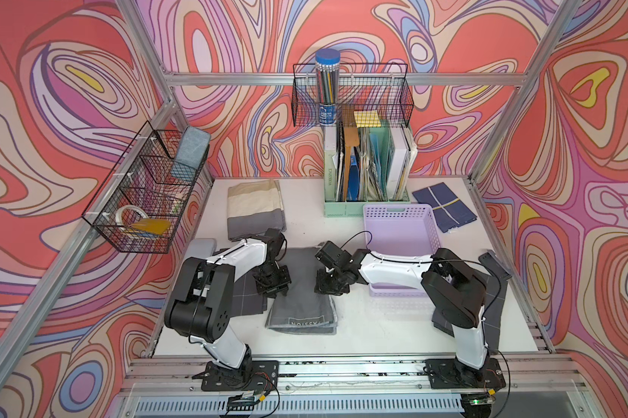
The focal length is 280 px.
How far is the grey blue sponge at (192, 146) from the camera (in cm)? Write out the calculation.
Edges: (186, 165), (199, 128)
Real size ≈ 11.5 cm
Size in pixels = √((199 − 186)² + (165 − 128)²) = 39 px
Depth = focal length × real size / size in pixels = 280 × 11.5 / 39 = 82.6 cm
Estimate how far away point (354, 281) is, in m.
0.671
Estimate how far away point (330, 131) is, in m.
0.975
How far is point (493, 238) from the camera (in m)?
1.053
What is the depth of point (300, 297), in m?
0.882
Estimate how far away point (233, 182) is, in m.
1.236
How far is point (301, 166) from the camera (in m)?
1.224
